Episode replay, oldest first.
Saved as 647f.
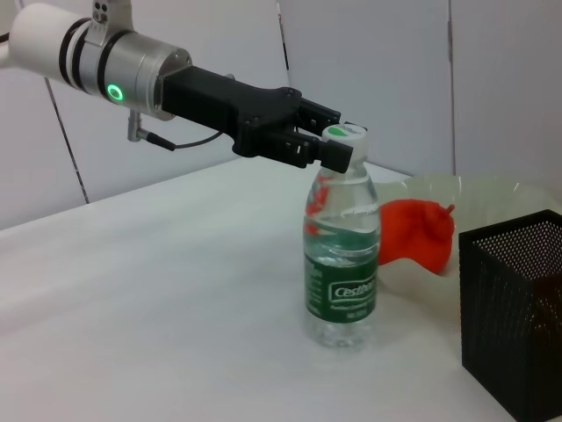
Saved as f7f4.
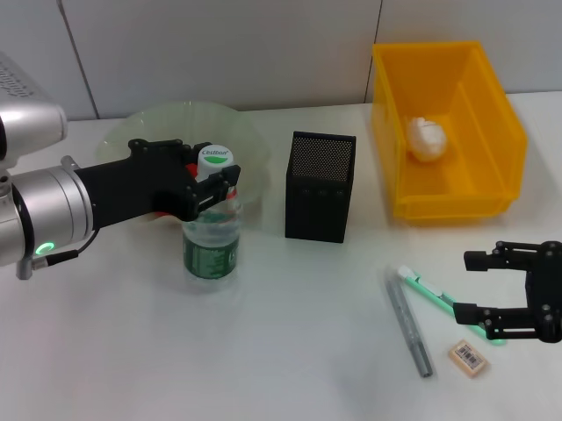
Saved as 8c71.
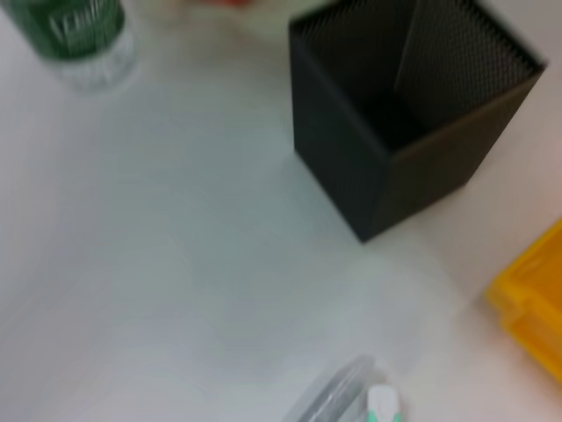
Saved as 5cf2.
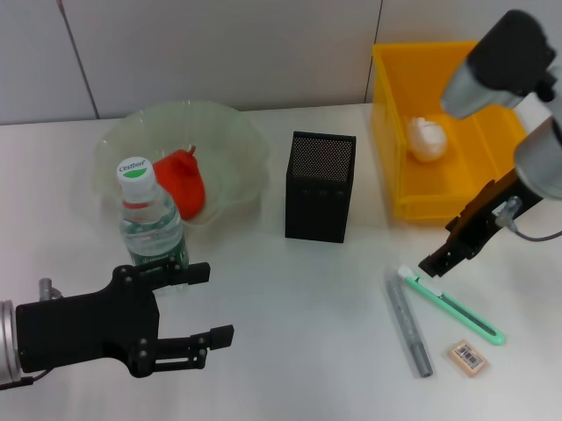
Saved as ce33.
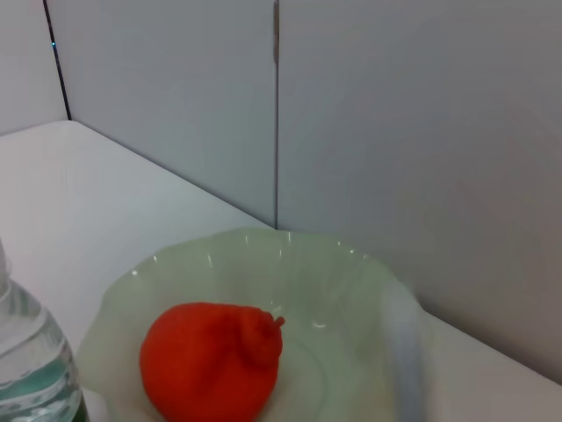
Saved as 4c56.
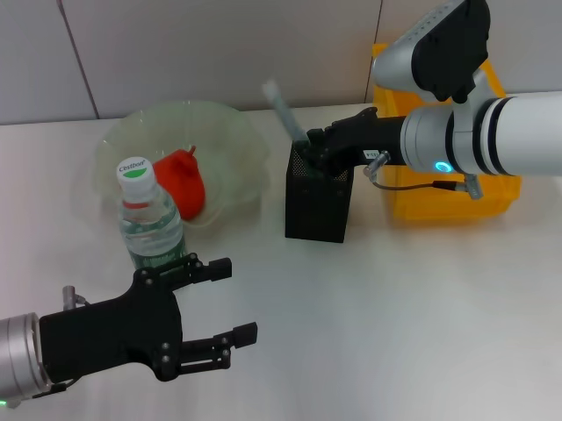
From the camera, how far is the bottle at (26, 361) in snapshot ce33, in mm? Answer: 223 millimeters
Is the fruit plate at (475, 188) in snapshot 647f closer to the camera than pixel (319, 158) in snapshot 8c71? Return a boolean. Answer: False
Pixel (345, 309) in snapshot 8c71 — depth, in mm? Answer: 279 millimeters
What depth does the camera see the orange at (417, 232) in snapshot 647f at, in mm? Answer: 513 millimeters
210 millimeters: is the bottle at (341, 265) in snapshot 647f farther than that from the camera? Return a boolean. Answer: True
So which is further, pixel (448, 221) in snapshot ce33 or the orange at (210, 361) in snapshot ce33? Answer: Pixel (448, 221) in snapshot ce33
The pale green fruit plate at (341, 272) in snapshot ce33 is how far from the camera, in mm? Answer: 409 millimeters
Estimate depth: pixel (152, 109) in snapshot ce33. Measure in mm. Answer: 613 millimeters
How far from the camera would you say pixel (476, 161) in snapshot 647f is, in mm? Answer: 661 millimeters
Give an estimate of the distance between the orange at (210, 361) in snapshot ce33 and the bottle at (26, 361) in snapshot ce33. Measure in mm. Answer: 116 millimeters
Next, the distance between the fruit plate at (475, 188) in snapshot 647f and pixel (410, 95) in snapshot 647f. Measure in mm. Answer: 190 millimeters
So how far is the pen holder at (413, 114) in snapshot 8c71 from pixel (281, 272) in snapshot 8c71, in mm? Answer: 119 millimeters
